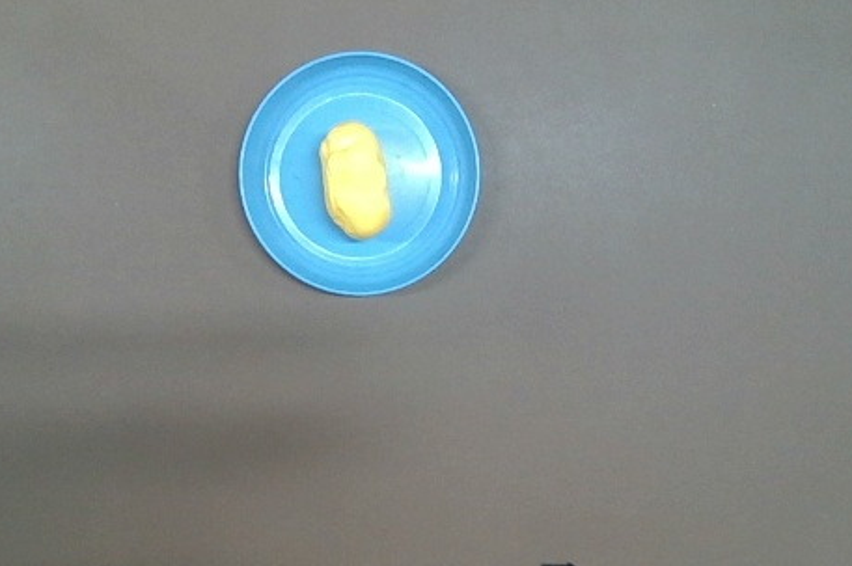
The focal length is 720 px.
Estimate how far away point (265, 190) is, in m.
0.603
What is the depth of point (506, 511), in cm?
64.5
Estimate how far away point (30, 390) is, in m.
0.640
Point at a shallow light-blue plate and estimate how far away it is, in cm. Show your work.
Pixel: (381, 90)
Endpoints: (358, 53), (358, 295)
Span in pixels = 295 - 53 = 242 px
Real span: about 19.7 cm
Distance = focal length * real span / span in pixels = 720 * 19.7 / 242 = 58.6 cm
